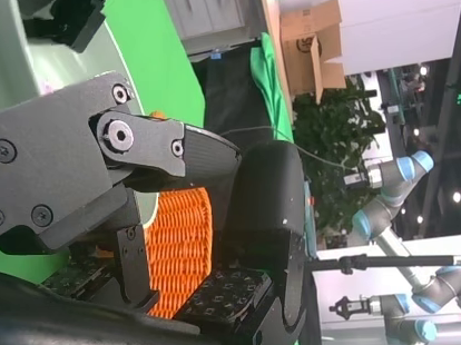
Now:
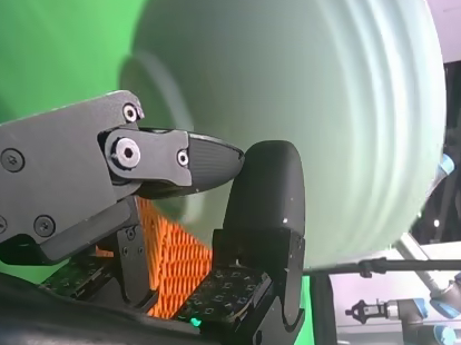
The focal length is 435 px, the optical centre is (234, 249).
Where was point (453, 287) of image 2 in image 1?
[434, 282]
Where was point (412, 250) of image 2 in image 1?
[394, 247]
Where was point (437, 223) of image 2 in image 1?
[420, 219]
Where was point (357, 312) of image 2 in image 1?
[341, 308]
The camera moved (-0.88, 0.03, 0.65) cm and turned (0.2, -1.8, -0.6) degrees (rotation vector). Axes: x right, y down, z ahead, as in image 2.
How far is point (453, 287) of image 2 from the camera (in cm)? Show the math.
In image 1: (434, 282)
Lens distortion: small
Corrected for the turn = (434, 282) rotated by (-0.2, 1.8, 0.6) degrees = (450, 286)
Parallax in x = 450 − 453 = -3 px, too small to triangulate
Depth ≈ 167.0 cm
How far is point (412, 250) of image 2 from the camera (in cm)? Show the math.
In image 1: (394, 247)
Lens distortion: small
Corrected for the turn = (394, 247) rotated by (-0.2, 1.8, 0.6) degrees = (410, 250)
Parallax in x = 410 − 412 = -2 px, too small to triangulate
Depth ≈ 167.3 cm
